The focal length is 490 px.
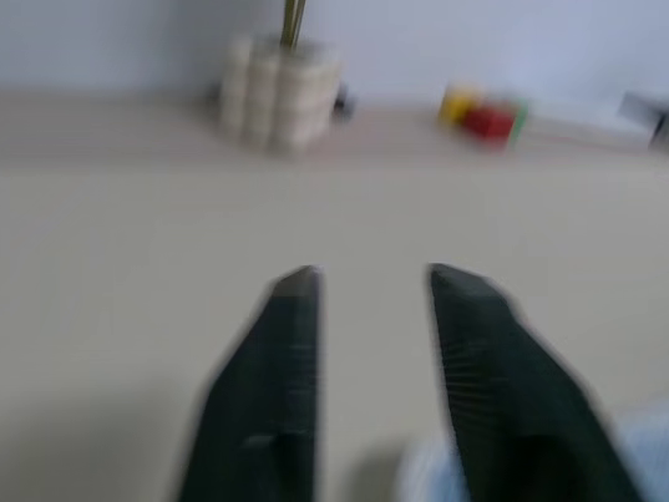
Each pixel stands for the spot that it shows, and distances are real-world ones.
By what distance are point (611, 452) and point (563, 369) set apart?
0.012m

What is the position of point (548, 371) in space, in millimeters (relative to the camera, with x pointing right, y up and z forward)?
(29, -16, 67)

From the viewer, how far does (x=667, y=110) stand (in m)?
0.756

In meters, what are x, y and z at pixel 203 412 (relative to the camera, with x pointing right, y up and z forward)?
(-0.017, -0.021, 0.065)

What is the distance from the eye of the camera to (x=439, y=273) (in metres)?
0.089

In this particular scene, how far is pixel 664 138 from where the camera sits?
29.45 inches

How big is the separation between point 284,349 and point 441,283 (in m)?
0.031

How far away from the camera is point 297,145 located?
43.2 cm

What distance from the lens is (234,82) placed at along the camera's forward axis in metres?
0.424

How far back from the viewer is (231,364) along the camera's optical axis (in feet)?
0.230

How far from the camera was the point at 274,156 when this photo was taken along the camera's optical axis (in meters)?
0.416

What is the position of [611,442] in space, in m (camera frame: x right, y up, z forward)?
(0.034, -0.024, 0.061)

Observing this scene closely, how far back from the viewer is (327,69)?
1.419 feet

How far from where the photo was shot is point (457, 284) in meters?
0.085
